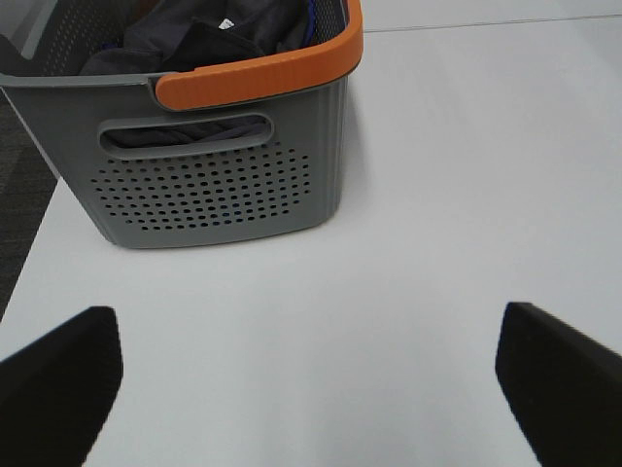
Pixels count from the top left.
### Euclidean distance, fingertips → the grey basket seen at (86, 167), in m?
0.298 m.

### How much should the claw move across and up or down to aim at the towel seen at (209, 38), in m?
Left: 0.097 m; up: 0.063 m.

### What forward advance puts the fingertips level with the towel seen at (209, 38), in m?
0.432 m.

